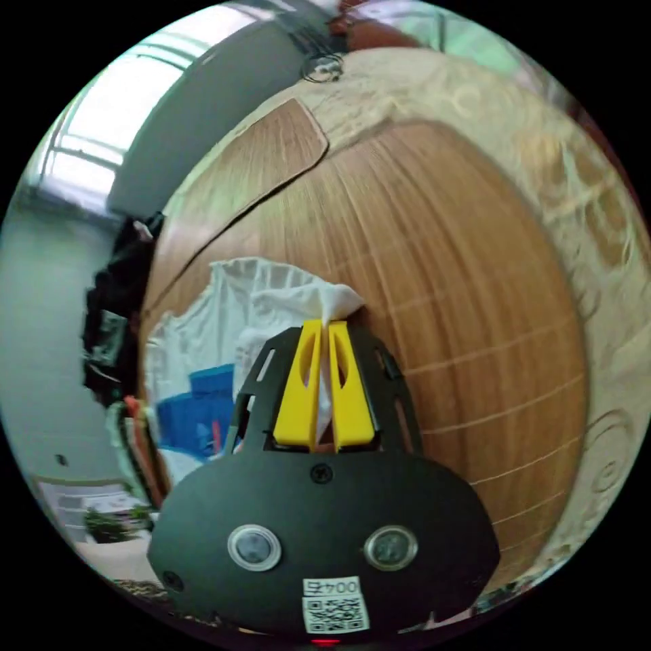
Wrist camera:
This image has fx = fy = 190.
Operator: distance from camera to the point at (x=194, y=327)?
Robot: around 31.0 cm
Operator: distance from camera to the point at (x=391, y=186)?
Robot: around 17.4 cm
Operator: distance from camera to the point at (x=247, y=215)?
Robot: around 28.7 cm
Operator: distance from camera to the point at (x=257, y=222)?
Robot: around 27.0 cm
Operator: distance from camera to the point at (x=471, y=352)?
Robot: around 12.8 cm
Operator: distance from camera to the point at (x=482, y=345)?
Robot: around 12.4 cm
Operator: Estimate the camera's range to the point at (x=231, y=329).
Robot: around 25.6 cm
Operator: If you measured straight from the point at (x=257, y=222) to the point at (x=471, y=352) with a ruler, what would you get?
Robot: around 33.7 cm
